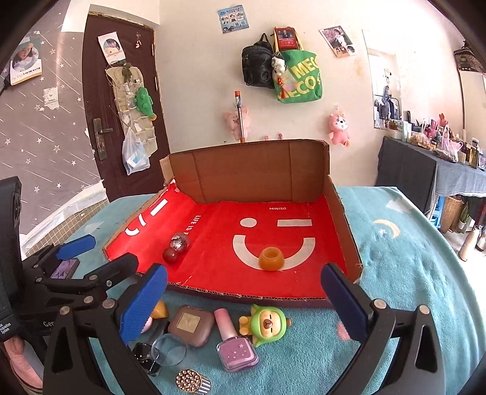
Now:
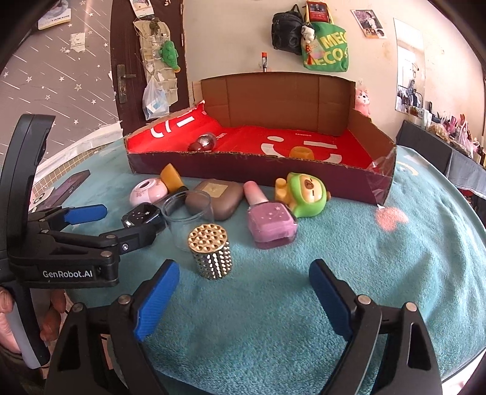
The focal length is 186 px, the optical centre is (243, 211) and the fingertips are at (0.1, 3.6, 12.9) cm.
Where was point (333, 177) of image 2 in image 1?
[295, 305]
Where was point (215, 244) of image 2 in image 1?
[194, 386]
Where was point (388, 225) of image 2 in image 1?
[349, 334]
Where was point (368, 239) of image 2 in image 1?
[324, 354]
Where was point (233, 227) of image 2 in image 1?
[209, 352]
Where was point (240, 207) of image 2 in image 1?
[213, 332]
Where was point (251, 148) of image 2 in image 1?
[223, 249]
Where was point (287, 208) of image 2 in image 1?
[250, 343]
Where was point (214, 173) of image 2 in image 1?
[189, 293]
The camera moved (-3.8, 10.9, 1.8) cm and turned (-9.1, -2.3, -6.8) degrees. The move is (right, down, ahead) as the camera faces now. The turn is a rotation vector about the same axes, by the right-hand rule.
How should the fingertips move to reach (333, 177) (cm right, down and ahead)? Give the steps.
Same point in image 1: (295, 305)
Lens distortion: too large to triangulate
Depth by eye ≈ 16.6 cm
Right of the camera ≈ 8.9 cm
Down from the camera ≈ -3.3 cm
Offset = (right, down, depth) - fingertips = (8.9, -3.3, 16.6) - (0.1, 3.6, 12.9) = (8.8, -6.9, 3.7) cm
Would the fingertips close on that exact spot? no
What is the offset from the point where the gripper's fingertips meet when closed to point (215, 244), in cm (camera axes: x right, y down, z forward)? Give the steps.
Same point in image 1: (194, 386)
Lens distortion: too large to triangulate
Depth by eye ≈ 10.9 cm
Right of the camera = (x - centre x) · depth / focal length = (215 - 243) · 10.9 / 186 = -1.6 cm
Down from the camera = (y - centre y) · depth / focal length = (244 - 211) · 10.9 / 186 = 1.9 cm
Offset = (right, down, depth) - fingertips = (-1.6, 1.9, 10.9) - (0.1, 3.6, 12.9) = (-1.7, -1.7, -2.0) cm
Would the fingertips close on that exact spot? no
